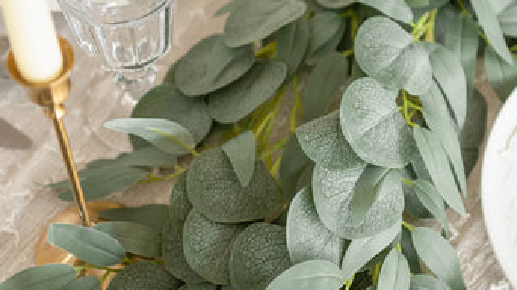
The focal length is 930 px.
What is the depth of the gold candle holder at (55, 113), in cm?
51.9
